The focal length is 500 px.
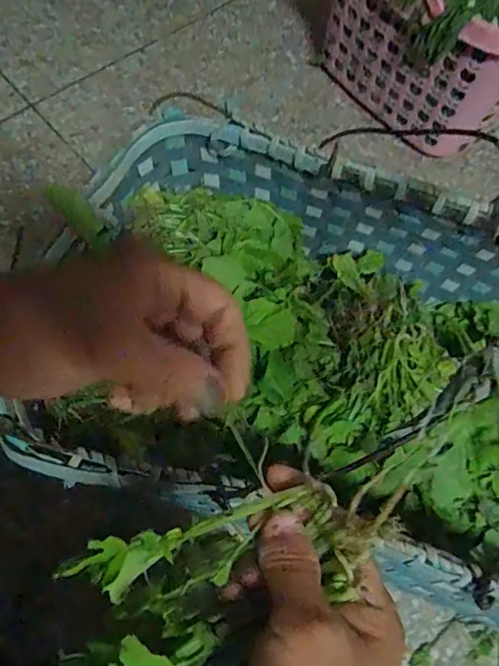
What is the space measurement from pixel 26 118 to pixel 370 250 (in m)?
0.59

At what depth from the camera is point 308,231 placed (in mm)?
665

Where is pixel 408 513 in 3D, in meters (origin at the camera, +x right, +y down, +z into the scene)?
(0.165, 0.193, 0.536)

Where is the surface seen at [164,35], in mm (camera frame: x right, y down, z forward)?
(-160, -537, 939)

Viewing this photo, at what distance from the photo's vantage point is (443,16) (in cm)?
69.7

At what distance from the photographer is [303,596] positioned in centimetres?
18.3

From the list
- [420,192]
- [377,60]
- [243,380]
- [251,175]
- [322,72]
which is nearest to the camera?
[243,380]

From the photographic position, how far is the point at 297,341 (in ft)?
1.81

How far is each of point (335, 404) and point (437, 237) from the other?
0.789 ft

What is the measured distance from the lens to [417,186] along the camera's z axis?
1.804 ft

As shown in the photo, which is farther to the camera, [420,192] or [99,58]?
[99,58]

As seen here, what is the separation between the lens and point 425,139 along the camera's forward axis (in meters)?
0.86

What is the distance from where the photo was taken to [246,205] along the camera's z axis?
640 millimetres

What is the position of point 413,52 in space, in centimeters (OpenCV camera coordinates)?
(22.6, -39.0, 75.4)

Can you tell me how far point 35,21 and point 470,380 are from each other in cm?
98.2

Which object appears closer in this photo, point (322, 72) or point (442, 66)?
point (442, 66)

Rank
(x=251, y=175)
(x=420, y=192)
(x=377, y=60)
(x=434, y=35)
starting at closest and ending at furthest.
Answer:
(x=420, y=192), (x=251, y=175), (x=434, y=35), (x=377, y=60)

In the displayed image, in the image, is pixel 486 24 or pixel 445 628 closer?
pixel 445 628

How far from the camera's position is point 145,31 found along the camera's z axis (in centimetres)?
92.7

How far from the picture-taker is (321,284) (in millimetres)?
654

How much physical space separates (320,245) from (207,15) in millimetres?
558

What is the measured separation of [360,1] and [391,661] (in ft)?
2.81

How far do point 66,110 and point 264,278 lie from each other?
49.9 centimetres
